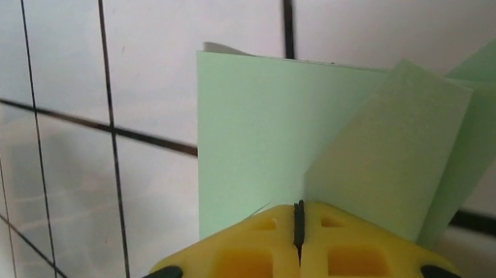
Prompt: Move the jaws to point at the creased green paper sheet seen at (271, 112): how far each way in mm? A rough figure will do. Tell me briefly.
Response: It needs 8 mm left and 21 mm up.

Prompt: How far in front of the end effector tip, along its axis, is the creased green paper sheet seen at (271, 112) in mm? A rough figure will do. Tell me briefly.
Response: 19 mm along the approach axis.

